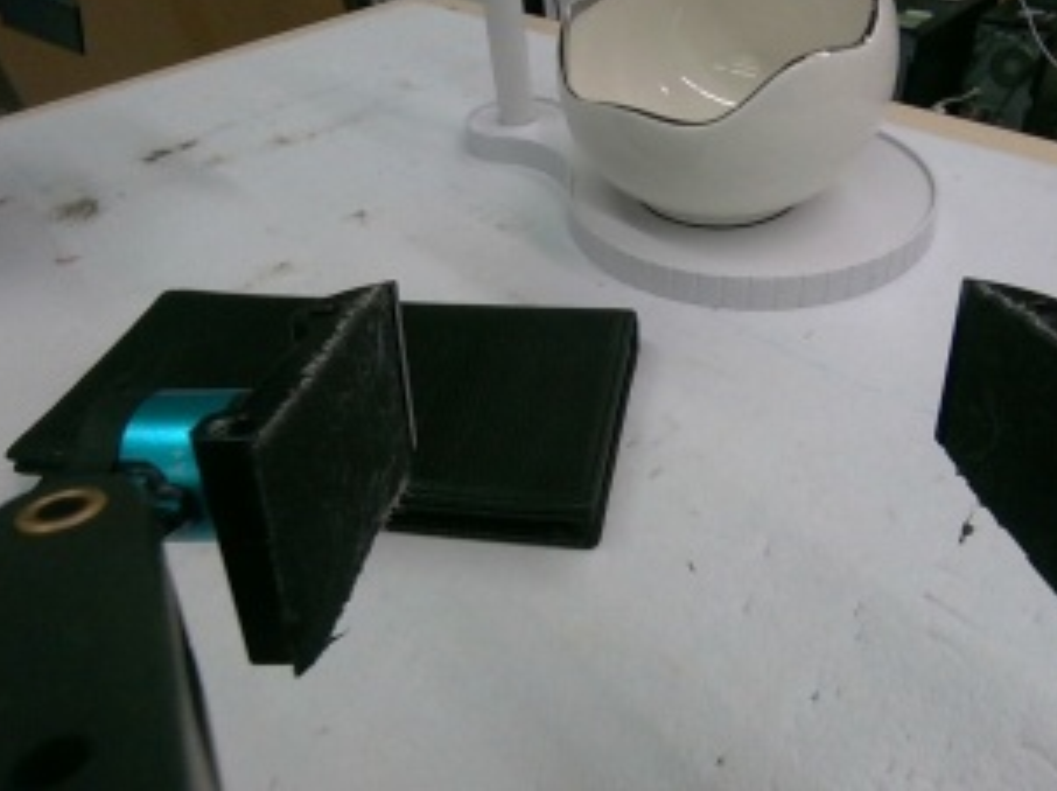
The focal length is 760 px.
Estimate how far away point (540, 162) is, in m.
0.40
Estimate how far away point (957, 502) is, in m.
0.22
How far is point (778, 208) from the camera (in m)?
0.30
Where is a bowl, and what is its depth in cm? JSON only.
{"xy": [733, 47], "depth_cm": 34.6}
